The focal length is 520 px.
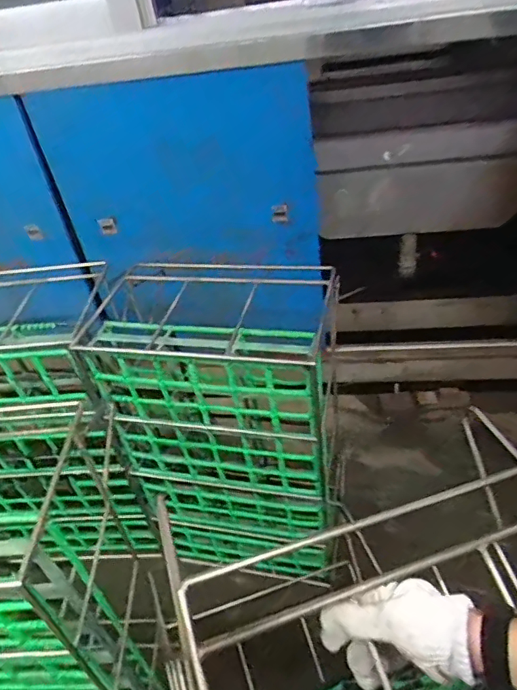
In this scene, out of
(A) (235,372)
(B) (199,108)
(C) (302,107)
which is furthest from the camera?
(B) (199,108)

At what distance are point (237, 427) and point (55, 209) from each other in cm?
90.2

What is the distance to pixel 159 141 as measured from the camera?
1492mm

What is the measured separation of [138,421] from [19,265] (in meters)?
0.832

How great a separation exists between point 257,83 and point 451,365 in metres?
1.095

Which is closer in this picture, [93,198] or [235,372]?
[235,372]

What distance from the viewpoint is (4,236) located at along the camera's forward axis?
1.651 meters

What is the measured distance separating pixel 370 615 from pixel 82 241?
4.692 ft

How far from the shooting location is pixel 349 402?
1.928 m

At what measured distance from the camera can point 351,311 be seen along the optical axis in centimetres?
202.5

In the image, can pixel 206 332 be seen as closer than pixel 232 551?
Yes

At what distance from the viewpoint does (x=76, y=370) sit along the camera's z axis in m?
1.127

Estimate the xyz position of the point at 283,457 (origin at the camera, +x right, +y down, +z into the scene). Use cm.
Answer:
(5.6, 25.1, 116.9)

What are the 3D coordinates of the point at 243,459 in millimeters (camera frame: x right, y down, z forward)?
(-36, 267, 1220)

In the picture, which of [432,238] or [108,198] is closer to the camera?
[108,198]

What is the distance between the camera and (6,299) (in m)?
1.399

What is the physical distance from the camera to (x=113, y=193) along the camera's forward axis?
1.623m

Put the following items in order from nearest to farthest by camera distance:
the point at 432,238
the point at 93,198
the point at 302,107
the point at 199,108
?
the point at 302,107 → the point at 199,108 → the point at 93,198 → the point at 432,238

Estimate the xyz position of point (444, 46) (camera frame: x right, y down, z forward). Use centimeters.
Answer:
(36.7, -59.1, 103.4)

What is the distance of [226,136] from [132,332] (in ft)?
1.991

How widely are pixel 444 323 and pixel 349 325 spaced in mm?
362

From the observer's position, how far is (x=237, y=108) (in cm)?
130.0

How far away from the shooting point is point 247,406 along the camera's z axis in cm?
110.2
